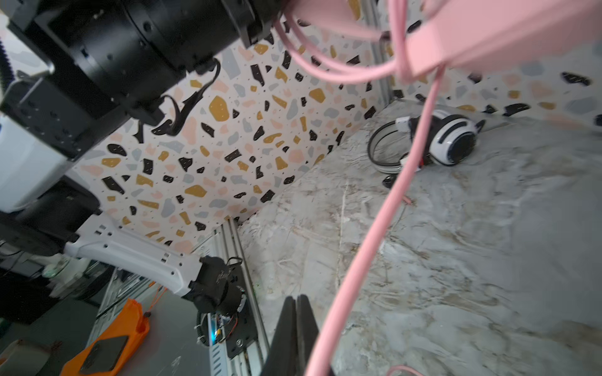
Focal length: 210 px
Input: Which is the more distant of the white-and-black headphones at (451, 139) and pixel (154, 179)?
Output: Pixel (154, 179).
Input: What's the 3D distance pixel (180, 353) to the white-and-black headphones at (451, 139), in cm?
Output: 74.2 cm.
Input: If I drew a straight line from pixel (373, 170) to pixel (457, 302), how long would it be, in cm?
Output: 33.8 cm.
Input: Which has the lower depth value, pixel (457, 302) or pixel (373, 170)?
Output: Pixel (457, 302).
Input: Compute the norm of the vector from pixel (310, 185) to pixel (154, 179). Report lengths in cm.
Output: 46.7 cm.
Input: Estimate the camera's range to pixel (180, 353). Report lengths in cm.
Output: 49.0 cm.
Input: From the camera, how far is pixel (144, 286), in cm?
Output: 73.5 cm.
